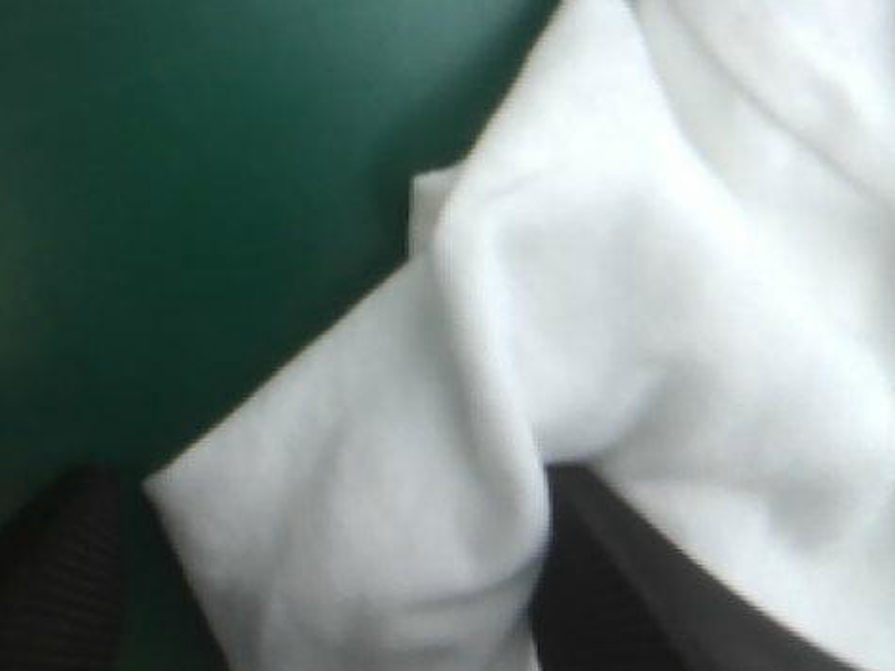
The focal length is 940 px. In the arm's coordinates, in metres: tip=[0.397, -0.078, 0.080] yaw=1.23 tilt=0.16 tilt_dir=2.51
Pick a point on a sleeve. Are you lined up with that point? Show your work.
Sleeve: at (371, 580)
Going straight down, the gripper lands at: (337, 530)
Gap right in the picture ≈ 0.003 m
Gap up in the picture ≈ -0.001 m
Picture right, in the arm's axes = (cos(yaw), sin(yaw)) = (cos(1.23), sin(1.23)) = (0.334, 0.942)
Picture up, in the arm's axes = (-sin(yaw), cos(yaw)) = (-0.942, 0.334)
Move = gap right · picture right + gap up · picture up = 0.003 · (0.334, 0.942) + (-0.001) · (-0.942, 0.334) = (0.002, 0.002) m
New position = tip + move = (0.397, -0.078) + (0.002, 0.002) = (0.399, -0.076) m
Length of the move = √(0.002² + 0.002²) = 0.003 m
Lined up (within 0.02 m)? 0.003 < 0.02, so yes
